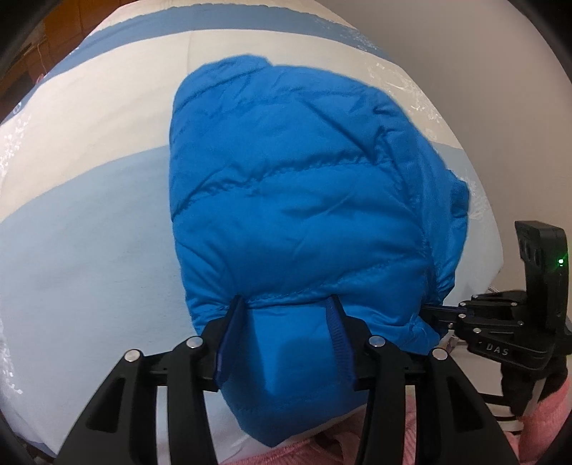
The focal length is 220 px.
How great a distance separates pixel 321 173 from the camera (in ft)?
0.398

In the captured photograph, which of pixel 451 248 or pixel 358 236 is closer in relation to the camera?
pixel 358 236

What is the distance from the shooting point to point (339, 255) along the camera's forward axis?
0.116 m

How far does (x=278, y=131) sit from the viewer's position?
12.3cm

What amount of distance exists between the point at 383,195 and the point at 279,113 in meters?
0.084

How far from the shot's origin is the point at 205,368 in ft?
0.205

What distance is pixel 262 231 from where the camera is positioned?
0.374 ft

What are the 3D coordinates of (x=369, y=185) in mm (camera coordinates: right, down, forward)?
(50, -35, 123)

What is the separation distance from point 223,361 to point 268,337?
4.1 centimetres

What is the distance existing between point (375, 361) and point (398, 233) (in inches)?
3.27

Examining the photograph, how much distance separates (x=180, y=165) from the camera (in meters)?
0.125

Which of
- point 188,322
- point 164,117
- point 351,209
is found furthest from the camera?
point 164,117

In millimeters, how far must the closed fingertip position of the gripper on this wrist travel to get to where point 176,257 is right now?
97

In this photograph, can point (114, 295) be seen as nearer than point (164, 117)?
Yes

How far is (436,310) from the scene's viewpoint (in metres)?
0.152

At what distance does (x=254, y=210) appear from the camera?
0.117 m

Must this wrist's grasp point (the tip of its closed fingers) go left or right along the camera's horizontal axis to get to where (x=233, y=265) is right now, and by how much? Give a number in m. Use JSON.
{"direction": "left", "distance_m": 0.027}

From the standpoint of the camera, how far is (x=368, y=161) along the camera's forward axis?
0.426ft

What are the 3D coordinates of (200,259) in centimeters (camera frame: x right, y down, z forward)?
(-4.7, 0.9, 11.5)

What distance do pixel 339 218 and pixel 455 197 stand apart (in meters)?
0.123

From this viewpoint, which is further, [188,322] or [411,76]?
[411,76]

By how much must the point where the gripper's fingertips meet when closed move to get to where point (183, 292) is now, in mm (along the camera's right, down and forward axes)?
(-80, 5, 27)

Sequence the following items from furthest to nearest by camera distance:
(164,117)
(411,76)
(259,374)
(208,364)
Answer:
(411,76) → (164,117) → (259,374) → (208,364)

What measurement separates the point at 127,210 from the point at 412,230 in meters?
0.227

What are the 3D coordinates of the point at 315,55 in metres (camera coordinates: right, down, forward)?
(0.059, -0.371, 0.313)

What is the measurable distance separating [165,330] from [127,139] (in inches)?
7.95

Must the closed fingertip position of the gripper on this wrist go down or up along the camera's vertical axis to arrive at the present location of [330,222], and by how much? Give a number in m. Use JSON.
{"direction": "up", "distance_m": 0.046}
